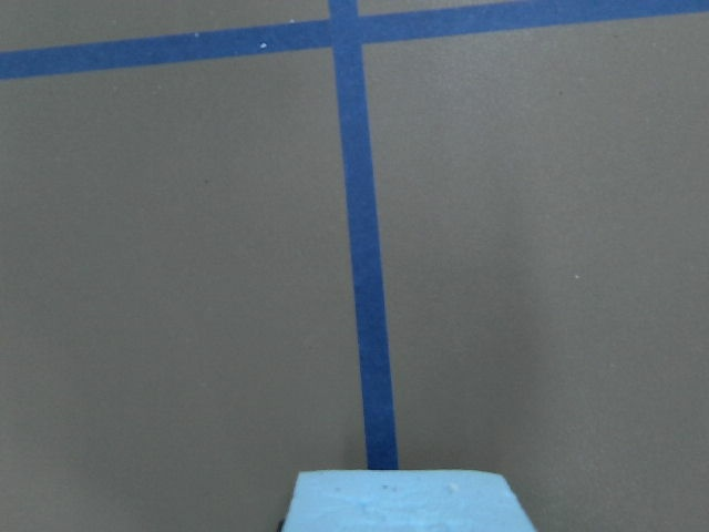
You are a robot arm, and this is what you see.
does pixel (702, 213) exceed 3.4 inches in distance from the camera
[a] Yes [b] No
=> [a]
I'd like the distance from the camera to pixel (284, 268).
[a] 6.7 inches [b] 13.7 inches
=> [a]
What is the Euclidean distance between pixel (702, 213) and pixel (284, 268)?
[a] 5.5 inches [b] 9.7 inches
=> [a]
Give me the depth of pixel (593, 507).
[a] 6.4 inches [b] 3.6 inches
=> [a]
